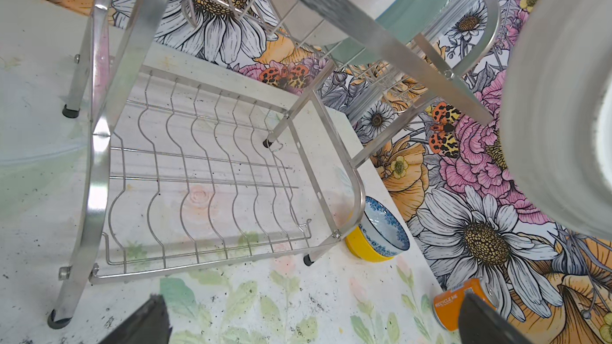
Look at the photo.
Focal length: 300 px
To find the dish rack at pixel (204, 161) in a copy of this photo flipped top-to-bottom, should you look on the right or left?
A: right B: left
B
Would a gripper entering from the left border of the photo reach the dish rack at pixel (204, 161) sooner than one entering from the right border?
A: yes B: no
A
